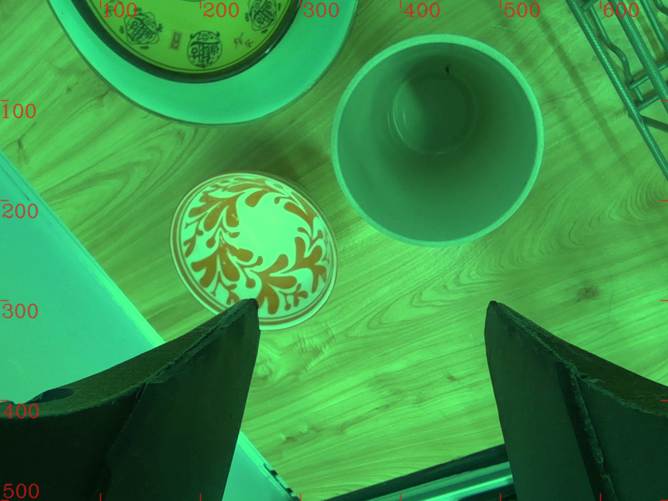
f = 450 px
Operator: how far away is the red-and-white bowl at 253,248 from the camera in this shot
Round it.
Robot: roughly 14 in
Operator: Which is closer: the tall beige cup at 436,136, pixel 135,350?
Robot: the tall beige cup at 436,136
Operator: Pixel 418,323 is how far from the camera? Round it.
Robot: roughly 14 in
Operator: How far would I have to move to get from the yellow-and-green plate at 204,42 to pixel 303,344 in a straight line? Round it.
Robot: roughly 10 in
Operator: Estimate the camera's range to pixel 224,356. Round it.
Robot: roughly 5 in
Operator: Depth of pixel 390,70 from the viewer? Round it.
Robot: roughly 9 in
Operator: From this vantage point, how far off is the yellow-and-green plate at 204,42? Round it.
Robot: roughly 11 in
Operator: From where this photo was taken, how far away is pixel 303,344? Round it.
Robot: roughly 16 in
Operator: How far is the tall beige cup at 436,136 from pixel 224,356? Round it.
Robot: roughly 9 in
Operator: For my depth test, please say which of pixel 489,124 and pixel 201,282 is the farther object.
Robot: pixel 201,282
